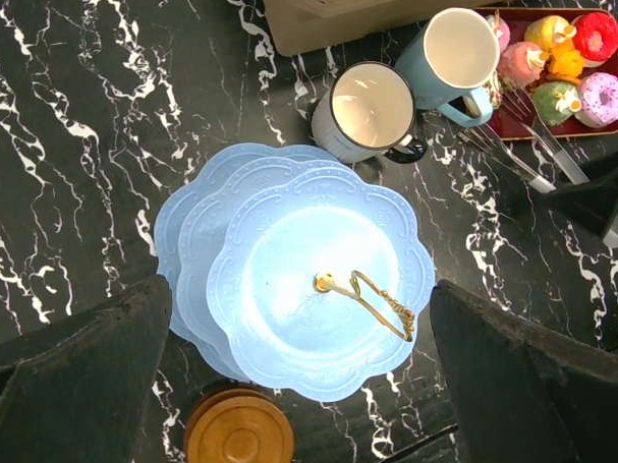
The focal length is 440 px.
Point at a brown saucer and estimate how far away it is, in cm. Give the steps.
Position in the image: (239, 440)
Edges: (189, 432), (291, 432)
Span in pixels = 291 − 189 = 102 px
True span ≈ 10.6 cm
Distance from the camera = focal length × true span ÷ span in pixels = 440 × 10.6 ÷ 102 = 45.7 cm
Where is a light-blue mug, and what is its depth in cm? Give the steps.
Position in the image: (447, 63)
Edges: (398, 59), (493, 71)
Span in pixels = √((493 − 398)² + (71 − 59)²) = 96 px
True span ≈ 9.9 cm
Distance from the camera = focal length × true span ÷ span in pixels = 440 × 9.9 ÷ 96 = 45.4 cm
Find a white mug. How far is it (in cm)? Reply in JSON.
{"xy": [362, 121], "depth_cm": 42.9}
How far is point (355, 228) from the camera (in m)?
0.30
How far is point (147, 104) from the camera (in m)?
0.48
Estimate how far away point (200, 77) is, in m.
0.49
